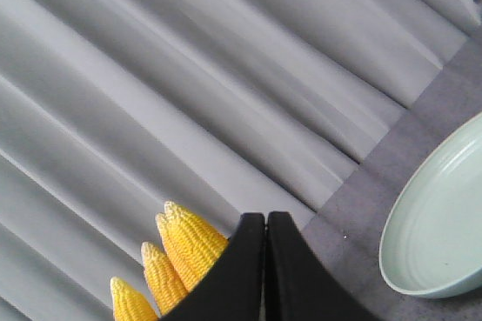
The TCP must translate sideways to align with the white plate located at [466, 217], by 17.0 cm right.
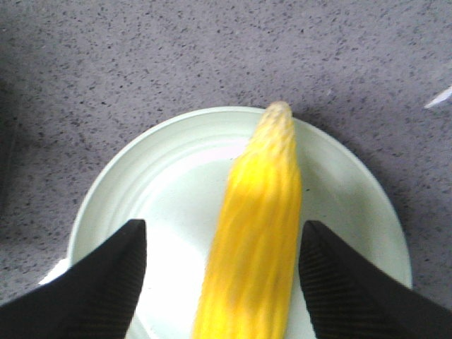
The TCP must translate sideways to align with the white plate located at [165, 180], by 3.9 cm left.
